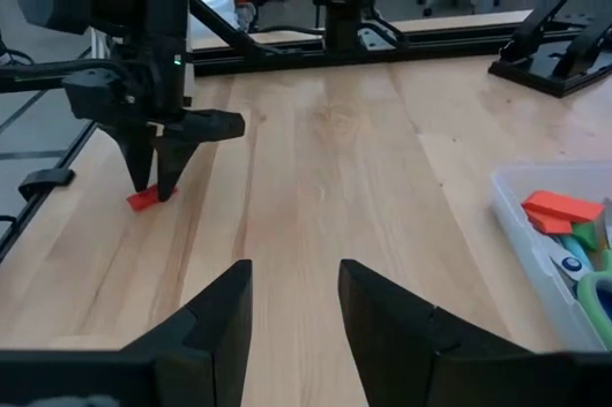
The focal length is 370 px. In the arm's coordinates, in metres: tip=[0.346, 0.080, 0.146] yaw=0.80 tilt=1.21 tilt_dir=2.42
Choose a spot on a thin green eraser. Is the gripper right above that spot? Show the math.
Thin green eraser: pixel (584, 230)
Going straight down, the gripper lands: below the image
Error right in the image ≈ 0.219 m
Error up in the image ≈ 0.132 m
Image right, in the arm's axes = (cos(yaw), sin(yaw)) = (cos(0.80), sin(0.80)) = (0.697, 0.717)
Image up, in the arm's axes = (-sin(yaw), cos(yaw)) = (-0.717, 0.697)
Move = error right * image right + error up * image up = 0.219 * (0.697, 0.717) + 0.132 * (-0.717, 0.697) = (0.058, 0.249) m
Target = tip + move = (0.346, 0.080) + (0.058, 0.249) = (0.404, 0.329) m
Distance to move = sqrt(0.058^2 + 0.249^2) = 0.256 m
Lined up (within 0.02 m)? 0.256 >= 0.02, so no
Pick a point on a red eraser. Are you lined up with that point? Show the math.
Red eraser: pixel (566, 208)
Going straight down, the gripper lands: below the image
Error right in the image ≈ 0.215 m
Error up in the image ≈ 0.150 m
Image right, in the arm's axes = (cos(yaw), sin(yaw)) = (cos(0.80), sin(0.80)) = (0.697, 0.717)
Image up, in the arm's axes = (-sin(yaw), cos(yaw)) = (-0.717, 0.697)
Move = error right * image right + error up * image up = 0.215 * (0.697, 0.717) + 0.150 * (-0.717, 0.697) = (0.042, 0.259) m
Target = tip + move = (0.346, 0.080) + (0.042, 0.259) = (0.388, 0.339) m
Distance to move = sqrt(0.042^2 + 0.259^2) = 0.262 m
Lined up (within 0.02 m)? 0.262 >= 0.02, so no
